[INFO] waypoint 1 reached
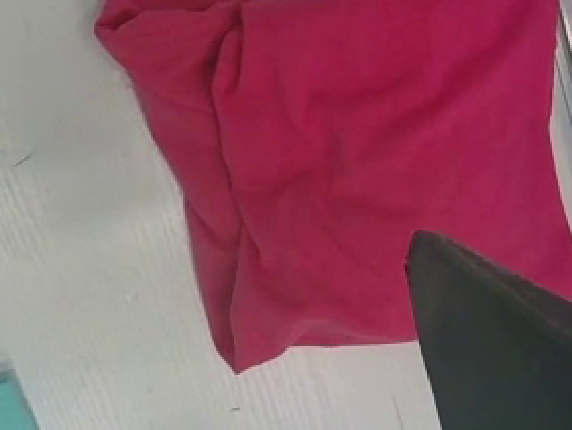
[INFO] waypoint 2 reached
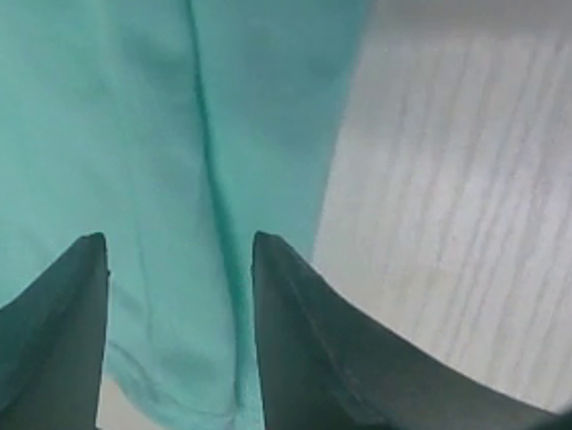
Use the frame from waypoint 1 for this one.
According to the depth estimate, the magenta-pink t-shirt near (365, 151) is 0.389 meters from the camera.
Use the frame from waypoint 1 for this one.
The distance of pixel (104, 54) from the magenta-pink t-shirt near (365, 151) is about 0.139 meters.
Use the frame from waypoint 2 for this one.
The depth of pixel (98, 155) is 0.213 meters.
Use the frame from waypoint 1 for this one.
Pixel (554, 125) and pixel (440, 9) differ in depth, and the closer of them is pixel (440, 9).
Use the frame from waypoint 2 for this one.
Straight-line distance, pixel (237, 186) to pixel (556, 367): 0.101 meters.
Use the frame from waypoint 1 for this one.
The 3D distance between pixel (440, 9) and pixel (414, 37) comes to 0.019 meters.
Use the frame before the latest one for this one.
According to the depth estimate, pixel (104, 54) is 0.391 meters from the camera.
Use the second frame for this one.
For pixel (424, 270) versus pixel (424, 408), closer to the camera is pixel (424, 408).
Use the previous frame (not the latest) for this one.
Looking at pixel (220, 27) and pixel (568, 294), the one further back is pixel (568, 294).
